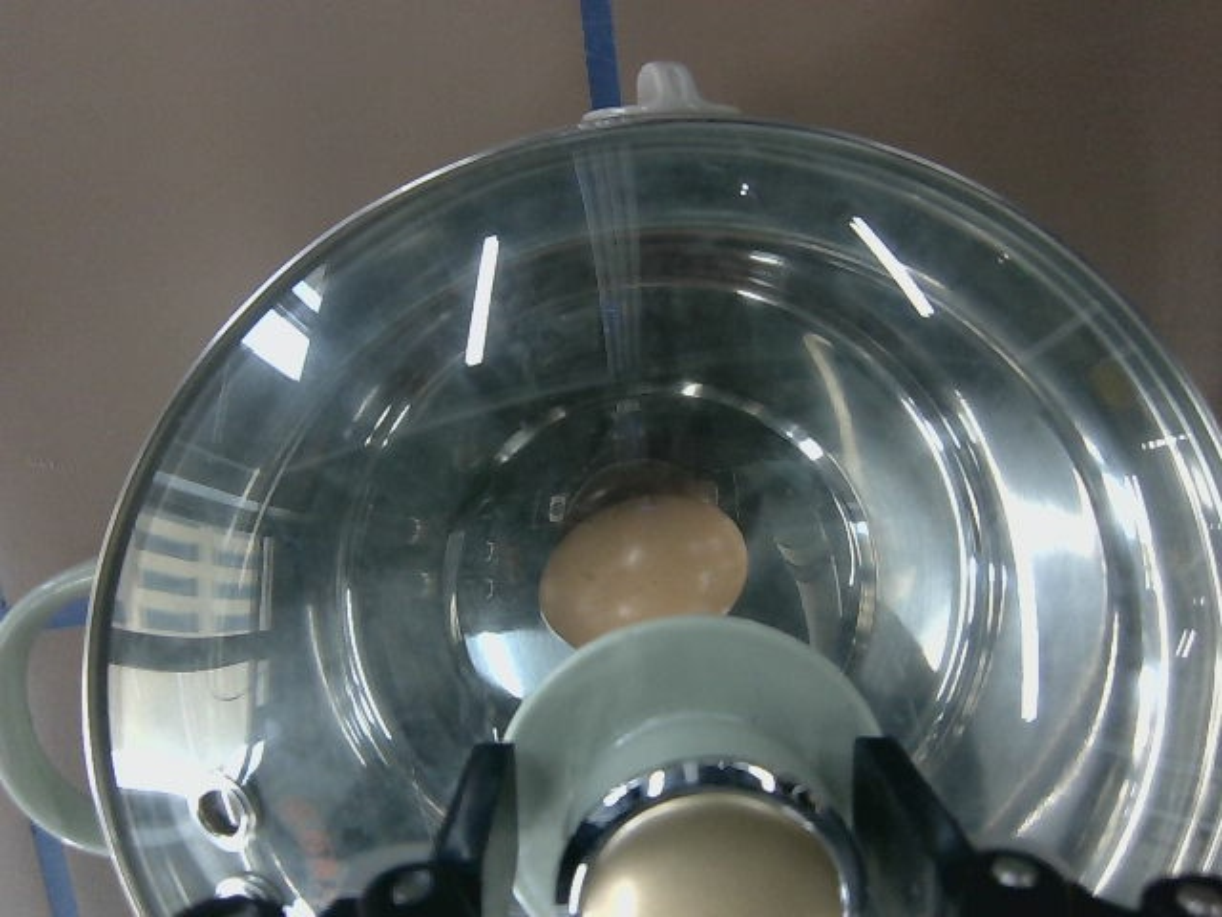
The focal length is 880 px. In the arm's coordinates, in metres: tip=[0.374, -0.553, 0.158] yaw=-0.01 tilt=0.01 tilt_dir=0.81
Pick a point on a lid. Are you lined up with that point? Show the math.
Lid: pixel (791, 325)
Going straight down, the gripper lands at: (682, 784)
Offset right in the picture ≈ 0.037 m
Offset up in the picture ≈ 0.087 m
Picture right, in the arm's axes = (cos(yaw), sin(yaw)) = (cos(-0.01), sin(-0.01)) = (1.000, -0.010)
Picture up, in the arm's axes = (-sin(yaw), cos(yaw)) = (0.010, 1.000)
Move = offset right * picture right + offset up * picture up = 0.037 * (1.000, -0.010) + 0.087 * (0.010, 1.000) = (0.038, 0.087) m
New position = tip + move = (0.374, -0.553) + (0.038, 0.087) = (0.412, -0.466) m
Distance to move = sqrt(0.038^2 + 0.087^2) = 0.095 m
Lined up (within 0.02 m)? 0.095 >= 0.02, so no
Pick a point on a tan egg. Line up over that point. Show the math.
Tan egg: pixel (663, 554)
Going straight down, the gripper lands at: (682, 784)
Offset right in the picture ≈ 0.002 m
Offset up in the picture ≈ 0.025 m
Picture right, in the arm's axes = (cos(yaw), sin(yaw)) = (cos(-0.01), sin(-0.01)) = (1.000, -0.010)
Picture up, in the arm's axes = (-sin(yaw), cos(yaw)) = (0.010, 1.000)
Move = offset right * picture right + offset up * picture up = 0.002 * (1.000, -0.010) + 0.025 * (0.010, 1.000) = (0.002, 0.025) m
New position = tip + move = (0.374, -0.553) + (0.002, 0.025) = (0.376, -0.528) m
Distance to move = sqrt(0.002^2 + 0.025^2) = 0.025 m
Lined up already (within 0.02 m)? 0.025 >= 0.02, so no
